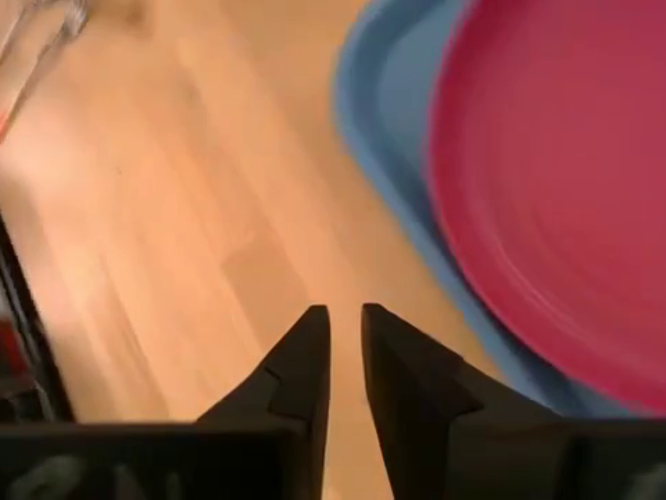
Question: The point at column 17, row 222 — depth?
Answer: 392 mm

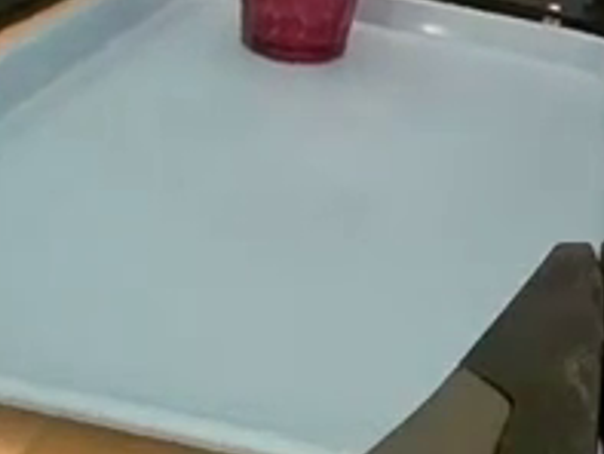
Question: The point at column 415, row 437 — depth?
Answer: 66 mm

